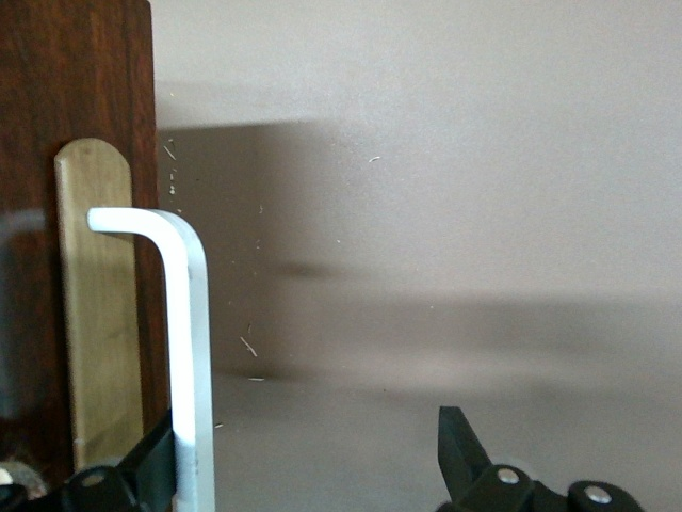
1. Given 30 cm, is the white bar handle seen at (189, 353) nearer the camera than that? (yes/no)
yes
2. the depth at the spot at (457, 32)? Reply in plain English.
Measured from the camera, the spot at (457, 32) is 23.7 cm away.
3. Along the viewing direction, how far away is the spot at (247, 484)? Reply in plain English.
The distance between the lens and the spot at (247, 484) is 29.5 cm.
